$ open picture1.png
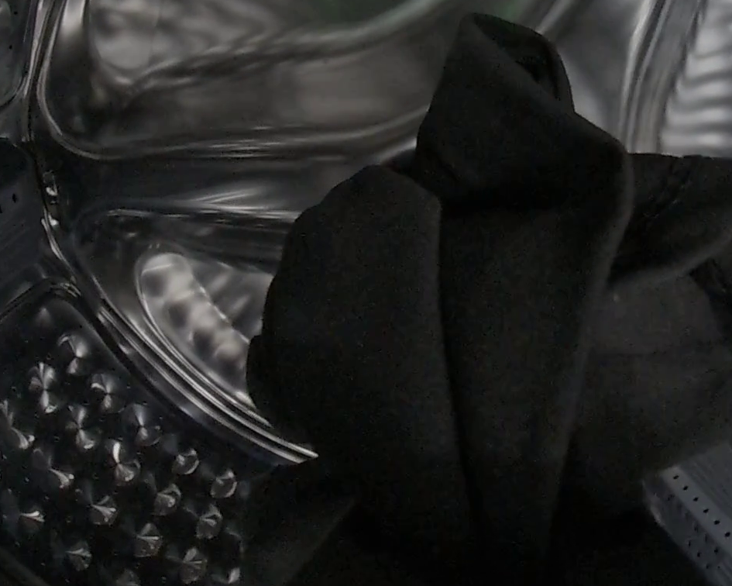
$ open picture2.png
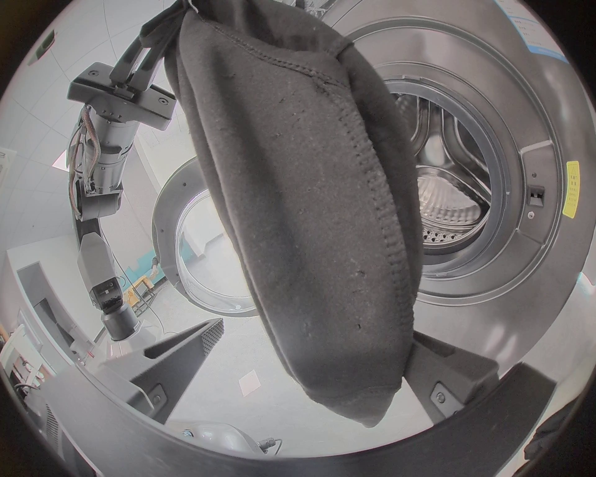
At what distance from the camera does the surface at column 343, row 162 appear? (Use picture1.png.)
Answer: Around 168 millimeters
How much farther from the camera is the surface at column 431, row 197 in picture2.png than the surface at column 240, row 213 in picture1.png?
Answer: 200 millimeters
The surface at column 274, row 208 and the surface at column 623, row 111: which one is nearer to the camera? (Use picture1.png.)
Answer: The surface at column 623, row 111
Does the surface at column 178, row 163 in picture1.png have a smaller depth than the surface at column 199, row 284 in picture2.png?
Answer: Yes
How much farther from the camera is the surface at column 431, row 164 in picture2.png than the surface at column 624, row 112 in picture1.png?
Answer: 216 millimeters
